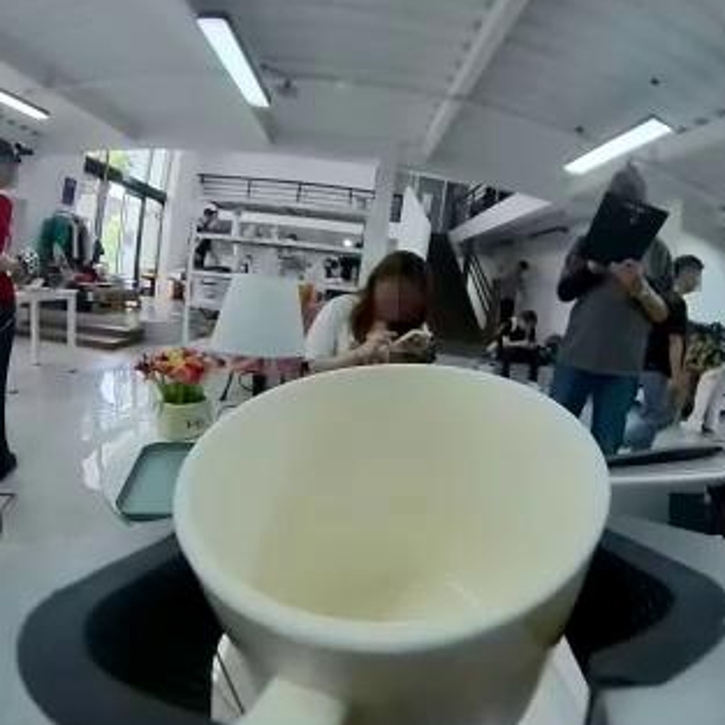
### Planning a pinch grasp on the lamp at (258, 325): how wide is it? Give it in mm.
170

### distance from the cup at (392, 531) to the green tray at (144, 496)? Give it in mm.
559

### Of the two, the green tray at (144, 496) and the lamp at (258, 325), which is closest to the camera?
green tray

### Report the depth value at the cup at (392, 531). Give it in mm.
97

